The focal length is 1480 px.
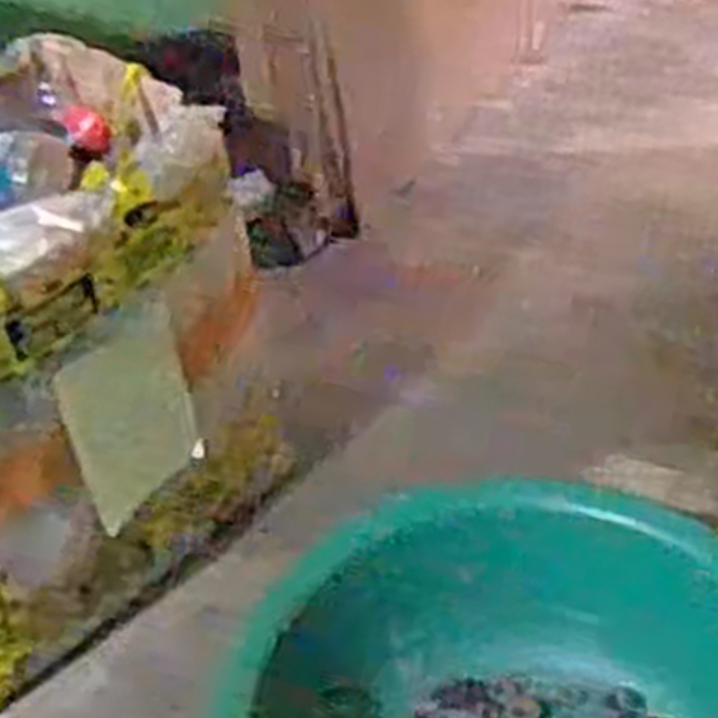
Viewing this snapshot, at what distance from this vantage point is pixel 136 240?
970 mm

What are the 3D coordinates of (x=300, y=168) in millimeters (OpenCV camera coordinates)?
(-55, -179, 1379)

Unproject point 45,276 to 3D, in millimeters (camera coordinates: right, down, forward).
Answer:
(-197, -52, 928)

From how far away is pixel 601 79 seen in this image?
156.4cm

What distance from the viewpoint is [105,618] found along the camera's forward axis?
1.090 m

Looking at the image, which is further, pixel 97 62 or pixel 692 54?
pixel 692 54

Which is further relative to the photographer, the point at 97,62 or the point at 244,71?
the point at 244,71

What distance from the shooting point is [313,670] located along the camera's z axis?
38.69 inches

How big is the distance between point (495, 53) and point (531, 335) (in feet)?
1.171

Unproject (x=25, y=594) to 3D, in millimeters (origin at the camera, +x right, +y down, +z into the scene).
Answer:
(-231, 161, 1038)

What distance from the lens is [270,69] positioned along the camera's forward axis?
134.8cm

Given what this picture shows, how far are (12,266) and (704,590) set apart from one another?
1.597 feet

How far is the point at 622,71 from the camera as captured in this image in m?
1.573

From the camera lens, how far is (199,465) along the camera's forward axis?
108.7cm

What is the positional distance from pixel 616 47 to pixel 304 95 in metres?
0.418

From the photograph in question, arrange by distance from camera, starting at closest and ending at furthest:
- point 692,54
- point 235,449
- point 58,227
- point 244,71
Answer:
point 58,227 → point 235,449 → point 244,71 → point 692,54

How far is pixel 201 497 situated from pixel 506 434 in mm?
257

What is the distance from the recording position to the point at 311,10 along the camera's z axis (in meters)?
1.335

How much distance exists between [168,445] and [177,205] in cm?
17.8

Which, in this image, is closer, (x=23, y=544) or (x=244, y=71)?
(x=23, y=544)

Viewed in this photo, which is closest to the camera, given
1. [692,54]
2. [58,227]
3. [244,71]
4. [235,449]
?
[58,227]

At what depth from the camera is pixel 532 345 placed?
129.7 cm

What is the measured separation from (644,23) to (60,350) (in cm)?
91.2
